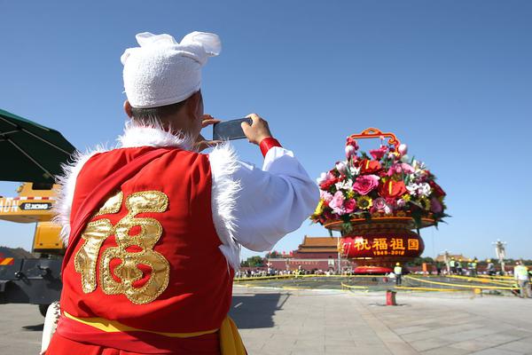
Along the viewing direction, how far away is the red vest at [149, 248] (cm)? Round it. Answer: Depth: 120 cm.
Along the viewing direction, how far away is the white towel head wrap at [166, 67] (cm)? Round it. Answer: About 138 cm from the camera.
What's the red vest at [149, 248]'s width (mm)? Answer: Probably around 482 mm.
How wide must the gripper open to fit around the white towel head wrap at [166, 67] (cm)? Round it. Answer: 23 cm or so.
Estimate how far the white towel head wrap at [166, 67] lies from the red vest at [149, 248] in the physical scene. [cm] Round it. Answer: That's roughly 54 cm.
